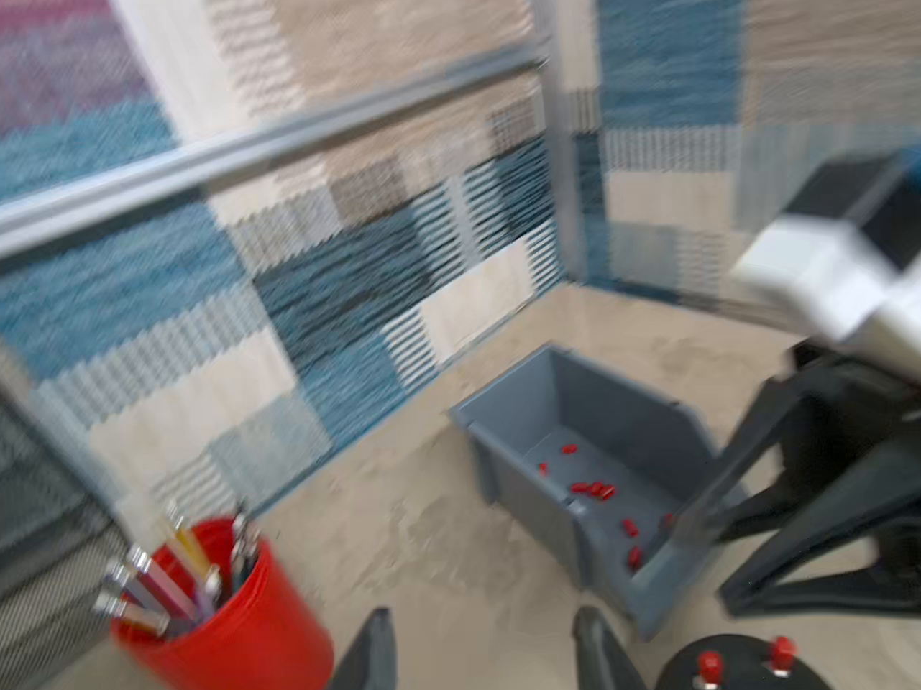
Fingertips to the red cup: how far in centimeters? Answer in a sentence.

The Euclidean distance from the gripper fingertips to the red cup is 35.0 cm.

